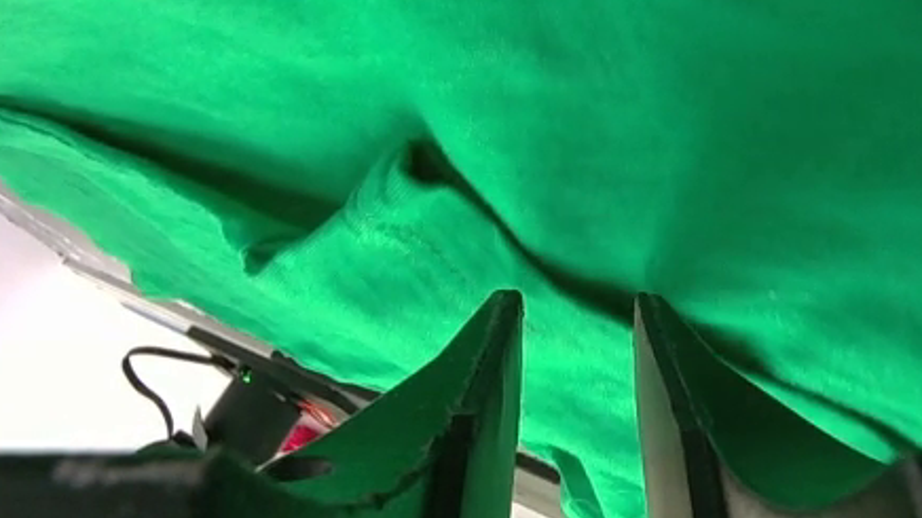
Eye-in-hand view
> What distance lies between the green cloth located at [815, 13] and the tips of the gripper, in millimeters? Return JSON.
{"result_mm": 85}
